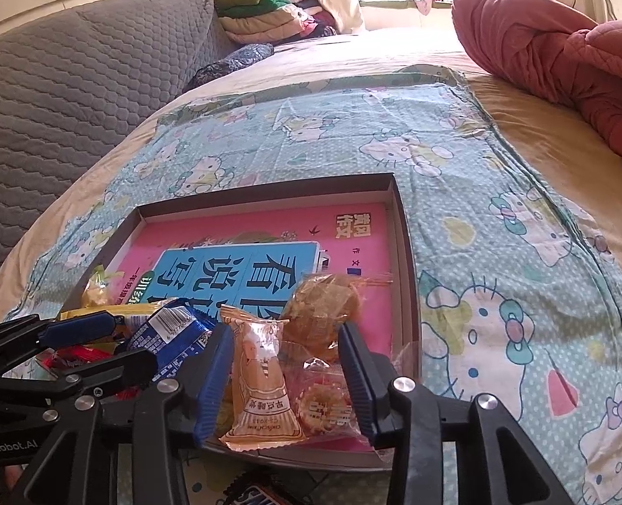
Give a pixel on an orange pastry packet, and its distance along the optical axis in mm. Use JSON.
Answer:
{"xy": [261, 378], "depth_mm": 122}

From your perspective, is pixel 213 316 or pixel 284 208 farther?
pixel 284 208

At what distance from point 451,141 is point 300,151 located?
208 mm

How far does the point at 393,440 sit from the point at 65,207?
26.19 inches

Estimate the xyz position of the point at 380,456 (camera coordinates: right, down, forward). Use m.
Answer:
(0.033, 0.089, 0.102)

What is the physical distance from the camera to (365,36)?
44.93 inches

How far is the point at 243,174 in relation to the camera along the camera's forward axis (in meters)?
0.36

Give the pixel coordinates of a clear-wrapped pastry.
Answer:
[325, 307]

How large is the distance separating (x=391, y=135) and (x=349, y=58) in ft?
1.93

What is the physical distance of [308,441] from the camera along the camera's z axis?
0.12 meters

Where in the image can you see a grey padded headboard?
[56,104]

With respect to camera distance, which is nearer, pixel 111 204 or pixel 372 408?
pixel 372 408

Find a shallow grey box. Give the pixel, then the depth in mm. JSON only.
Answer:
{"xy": [401, 227], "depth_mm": 211}

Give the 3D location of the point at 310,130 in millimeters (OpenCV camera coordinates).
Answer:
(1, -186, 415)

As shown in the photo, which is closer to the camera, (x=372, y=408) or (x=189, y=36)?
(x=372, y=408)

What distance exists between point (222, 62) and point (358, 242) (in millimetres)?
1161

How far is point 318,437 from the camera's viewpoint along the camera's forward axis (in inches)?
4.59

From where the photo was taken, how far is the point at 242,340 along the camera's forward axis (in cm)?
13.6

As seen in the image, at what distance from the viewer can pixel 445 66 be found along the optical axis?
49.7cm

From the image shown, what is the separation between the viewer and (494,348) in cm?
15.5

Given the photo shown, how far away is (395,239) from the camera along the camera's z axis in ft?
0.72
